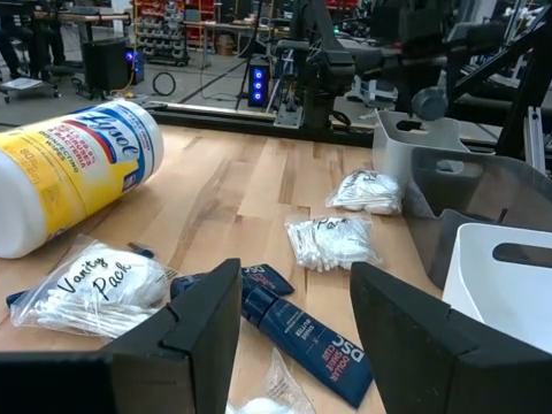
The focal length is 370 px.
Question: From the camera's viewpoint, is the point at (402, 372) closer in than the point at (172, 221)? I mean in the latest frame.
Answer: yes

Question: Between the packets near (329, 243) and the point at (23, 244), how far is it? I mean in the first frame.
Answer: They're about 11.0 inches apart.

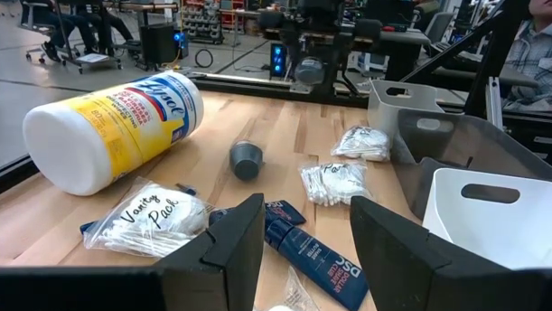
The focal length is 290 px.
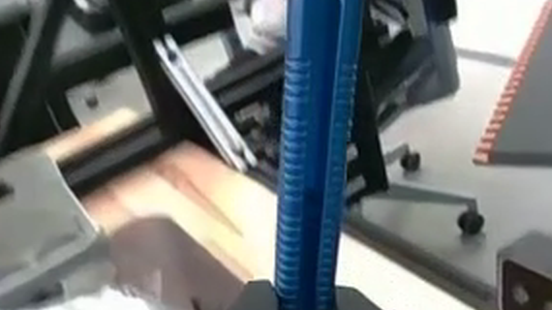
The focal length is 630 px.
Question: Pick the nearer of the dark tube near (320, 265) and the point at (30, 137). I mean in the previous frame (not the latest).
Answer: the dark tube near (320, 265)

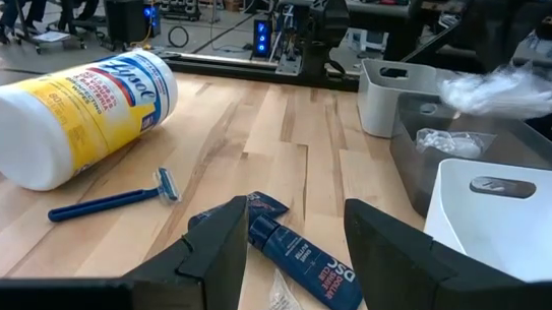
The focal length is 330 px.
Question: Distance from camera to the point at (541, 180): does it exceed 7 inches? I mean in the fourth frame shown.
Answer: yes

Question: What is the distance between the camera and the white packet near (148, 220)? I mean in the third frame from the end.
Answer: About 10.8 inches from the camera.

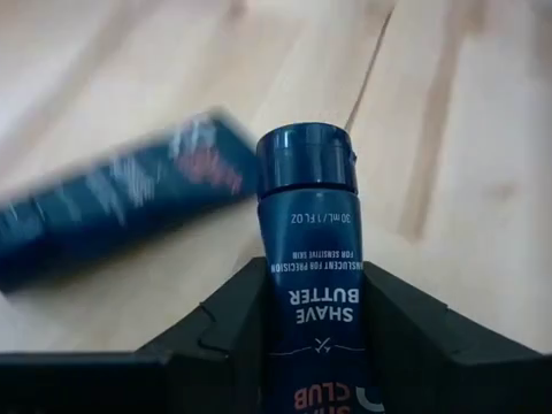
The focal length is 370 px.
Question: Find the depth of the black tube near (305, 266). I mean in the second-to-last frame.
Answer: Around 10.4 inches.

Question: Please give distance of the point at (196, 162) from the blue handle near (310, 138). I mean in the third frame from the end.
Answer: I get 20.6 inches.

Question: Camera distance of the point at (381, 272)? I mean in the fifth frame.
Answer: Close to 3.8 inches.

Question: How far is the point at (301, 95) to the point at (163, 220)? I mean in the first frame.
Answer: Around 15.5 inches.

